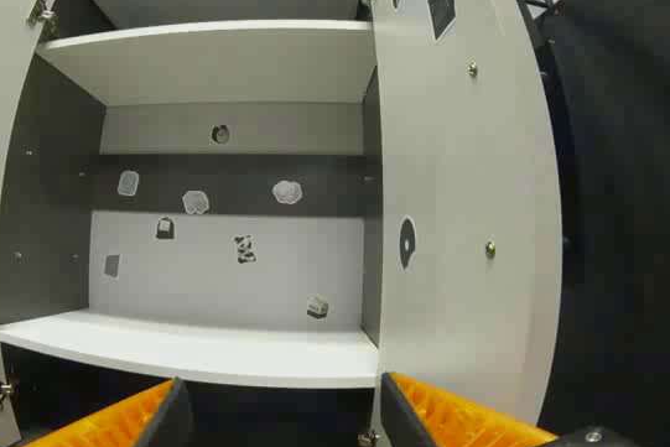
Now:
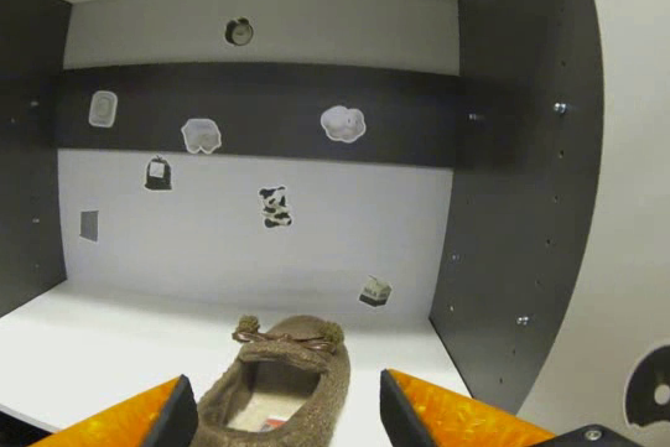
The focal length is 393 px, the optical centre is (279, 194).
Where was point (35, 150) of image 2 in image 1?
[78, 209]
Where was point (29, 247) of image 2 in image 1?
[69, 276]
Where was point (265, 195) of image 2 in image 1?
[238, 241]
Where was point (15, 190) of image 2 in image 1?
[66, 229]
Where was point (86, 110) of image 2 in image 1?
[115, 184]
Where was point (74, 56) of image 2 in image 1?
[107, 145]
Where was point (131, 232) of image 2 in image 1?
[142, 269]
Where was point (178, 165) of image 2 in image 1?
[179, 222]
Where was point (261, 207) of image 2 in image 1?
[235, 249]
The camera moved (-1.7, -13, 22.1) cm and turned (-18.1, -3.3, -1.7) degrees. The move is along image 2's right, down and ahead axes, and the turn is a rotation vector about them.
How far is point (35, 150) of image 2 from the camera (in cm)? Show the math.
In image 1: (78, 209)
Lens distortion: too large to triangulate
Depth by eye ≈ 42.5 cm
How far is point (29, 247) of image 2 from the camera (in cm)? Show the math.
In image 1: (69, 276)
Lens distortion: too large to triangulate
Depth by eye ≈ 42.7 cm
